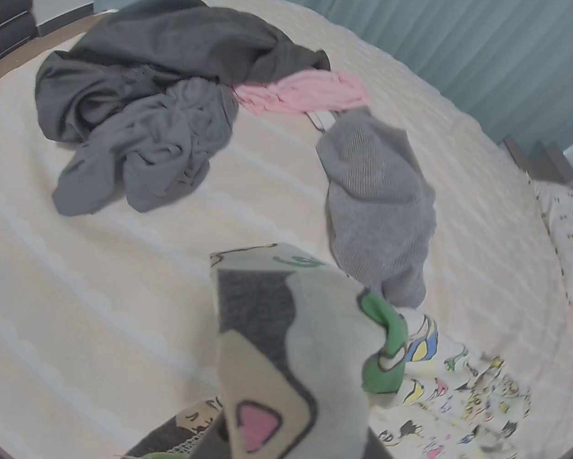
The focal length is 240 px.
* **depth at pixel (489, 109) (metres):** 1.034
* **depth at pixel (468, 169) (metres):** 0.546
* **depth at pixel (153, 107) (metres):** 0.212
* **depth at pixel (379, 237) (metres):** 0.219
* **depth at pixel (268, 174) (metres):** 0.290
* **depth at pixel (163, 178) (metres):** 0.194
